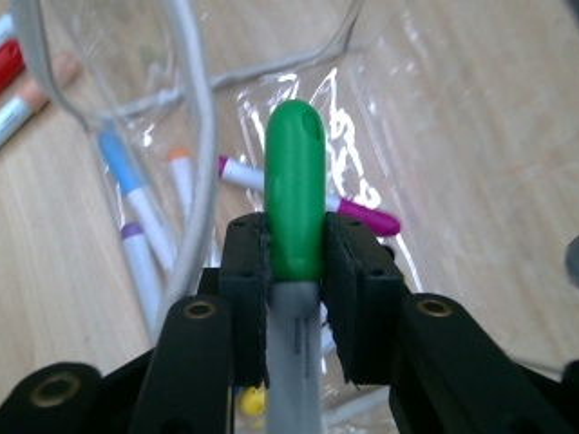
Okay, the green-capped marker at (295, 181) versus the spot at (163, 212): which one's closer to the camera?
green-capped marker at (295, 181)
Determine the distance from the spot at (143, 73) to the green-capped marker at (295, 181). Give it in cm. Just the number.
22.5
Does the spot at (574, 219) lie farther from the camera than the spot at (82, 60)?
Yes
